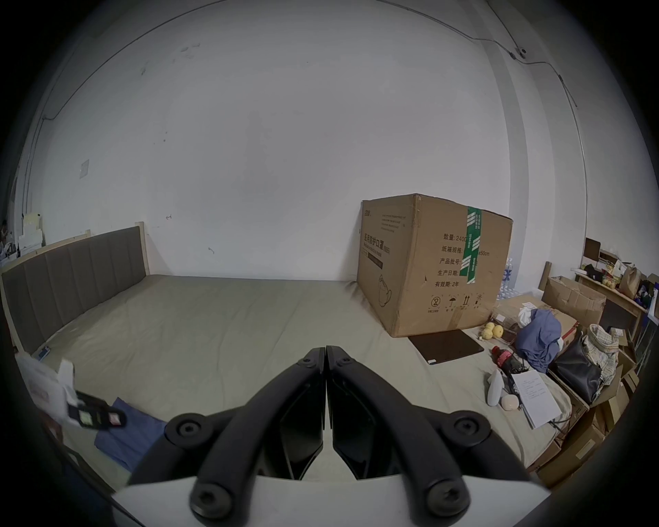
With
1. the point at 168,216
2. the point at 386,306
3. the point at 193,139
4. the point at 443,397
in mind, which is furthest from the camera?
the point at 168,216

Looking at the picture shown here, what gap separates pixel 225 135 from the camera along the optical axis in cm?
89.1

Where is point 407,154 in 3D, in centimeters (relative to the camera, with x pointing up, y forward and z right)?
(69.4, 104.9, 49.3)

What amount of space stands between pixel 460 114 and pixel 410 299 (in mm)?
1512

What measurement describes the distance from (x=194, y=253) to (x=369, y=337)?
1136 mm

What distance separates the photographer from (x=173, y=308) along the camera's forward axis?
0.666m

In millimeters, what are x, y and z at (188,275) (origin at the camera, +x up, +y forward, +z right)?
(-77, 1092, -951)

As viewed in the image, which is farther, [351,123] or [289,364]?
[351,123]

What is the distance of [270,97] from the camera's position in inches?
33.73

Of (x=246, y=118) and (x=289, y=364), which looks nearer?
(x=289, y=364)

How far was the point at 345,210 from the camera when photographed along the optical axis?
3.642 ft

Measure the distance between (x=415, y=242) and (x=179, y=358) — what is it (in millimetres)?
800

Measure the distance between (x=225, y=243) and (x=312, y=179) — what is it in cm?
64.0

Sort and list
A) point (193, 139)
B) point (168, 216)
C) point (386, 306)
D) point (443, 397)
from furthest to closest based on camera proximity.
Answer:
point (168, 216)
point (193, 139)
point (386, 306)
point (443, 397)

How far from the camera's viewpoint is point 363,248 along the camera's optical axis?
1.096 meters

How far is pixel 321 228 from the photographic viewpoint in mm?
1122

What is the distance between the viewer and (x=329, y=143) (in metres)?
0.990

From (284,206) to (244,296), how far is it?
1.777ft

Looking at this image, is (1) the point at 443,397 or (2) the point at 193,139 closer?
(1) the point at 443,397

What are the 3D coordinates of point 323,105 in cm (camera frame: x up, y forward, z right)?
(94.2, 91.4, -3.9)

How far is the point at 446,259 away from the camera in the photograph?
58.2cm

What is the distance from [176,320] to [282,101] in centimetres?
126.7

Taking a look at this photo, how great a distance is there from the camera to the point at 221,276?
112.7cm
